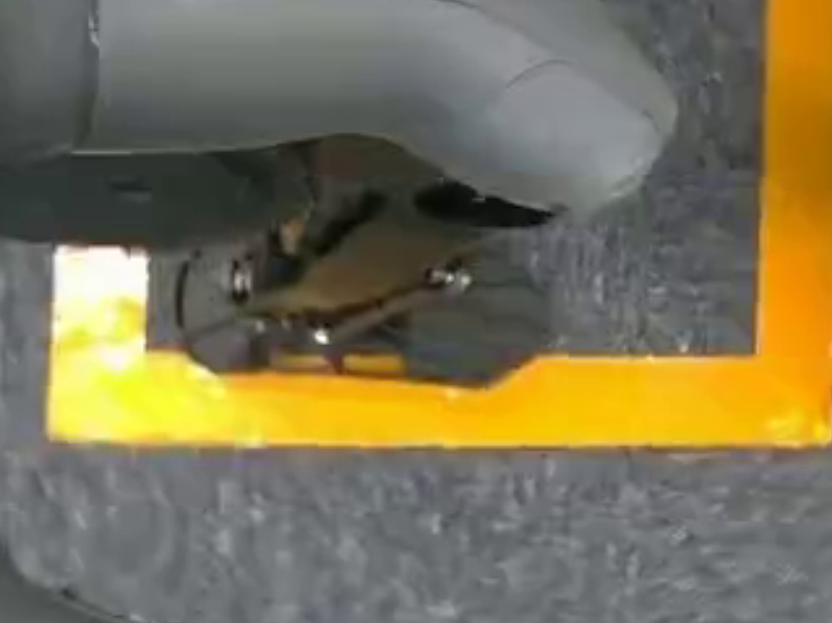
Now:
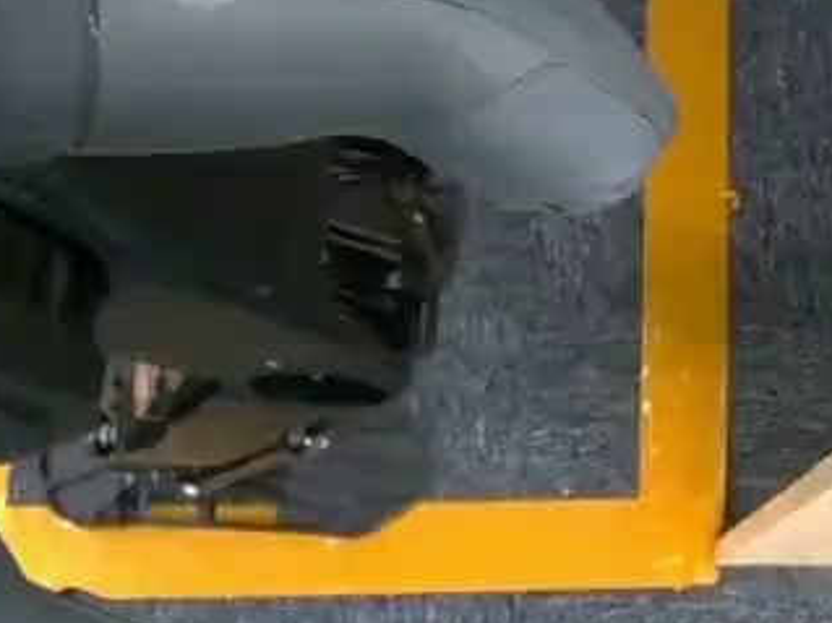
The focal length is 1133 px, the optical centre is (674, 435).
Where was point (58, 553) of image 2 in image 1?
[194, 399]
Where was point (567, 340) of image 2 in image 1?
[686, 196]
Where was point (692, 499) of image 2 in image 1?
[809, 357]
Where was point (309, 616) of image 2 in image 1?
[432, 466]
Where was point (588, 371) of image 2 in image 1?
[706, 228]
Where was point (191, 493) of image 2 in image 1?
[321, 342]
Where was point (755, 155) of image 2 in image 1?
out of view
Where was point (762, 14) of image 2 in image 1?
out of view
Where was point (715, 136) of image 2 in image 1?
out of view
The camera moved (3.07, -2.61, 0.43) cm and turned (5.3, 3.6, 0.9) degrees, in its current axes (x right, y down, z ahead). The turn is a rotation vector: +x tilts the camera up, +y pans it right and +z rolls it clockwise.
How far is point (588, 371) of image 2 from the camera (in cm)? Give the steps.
In image 1: (706, 228)
Lens distortion: small
With the camera's turn undone = (706, 228) rotated by (-5.3, -3.6, -0.9) degrees = (632, 335)
Disparity in x = 632 - 588 = 44 px
Pixels from centre = 632 - 674 = -42 px
Depth = (focal length * move right - pixels from centre * move ahead) / disparity = (1133 * 3.07 - (-42) * 0.43) / 44 = (3478.31 - (-18.06)) / 44 = 3496.37 / 44 = 79.5 cm
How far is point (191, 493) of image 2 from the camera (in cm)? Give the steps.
In image 1: (321, 342)
Lens distortion: small
With the camera's turn undone = (321, 342) rotated by (-5.3, -3.6, -0.9) degrees = (242, 452)
Disparity in x = 242 - 191 = 51 px
Pixels from centre = 242 - 674 = -432 px
Depth = (focal length * move right - pixels from centre * move ahead) / disparity = (1133 * 3.07 - (-432) * 0.43) / 51 = (3478.31 - (-185.76)) / 51 = 3664.07 / 51 = 71.8 cm
